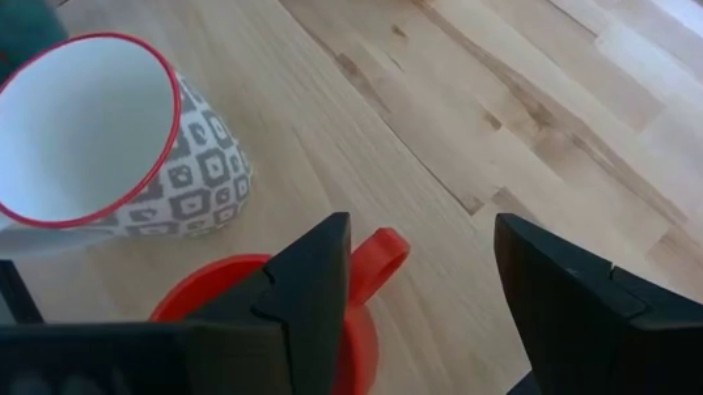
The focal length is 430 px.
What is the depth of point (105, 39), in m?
0.18
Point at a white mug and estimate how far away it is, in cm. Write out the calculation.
Location: (111, 160)
Edge pixels: (91, 34), (117, 236)
Size in pixels = √((117 - 91)² + (236 - 34)²) = 204 px
Real size ≈ 8.8 cm
Distance = focal length × real size / size in pixels = 430 × 8.8 / 204 = 18.5 cm
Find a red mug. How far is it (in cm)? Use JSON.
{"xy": [378, 257], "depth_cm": 17.5}
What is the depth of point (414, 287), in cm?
24.5
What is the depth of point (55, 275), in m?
0.41
